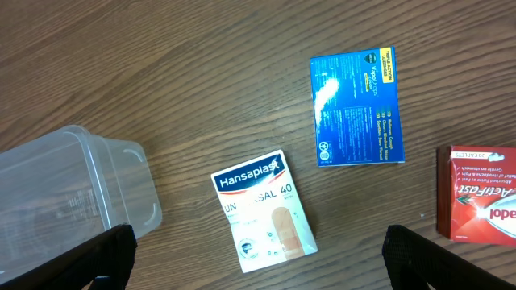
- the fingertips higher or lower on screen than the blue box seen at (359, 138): lower
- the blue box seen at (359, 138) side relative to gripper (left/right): right
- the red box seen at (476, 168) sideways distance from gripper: 0.20 meters to the right
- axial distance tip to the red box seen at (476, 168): 0.13 meters
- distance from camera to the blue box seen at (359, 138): 0.26 meters
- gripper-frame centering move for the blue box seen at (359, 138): 0.10 meters to the right, 0.03 meters down
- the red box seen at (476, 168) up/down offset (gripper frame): 0.05 meters down
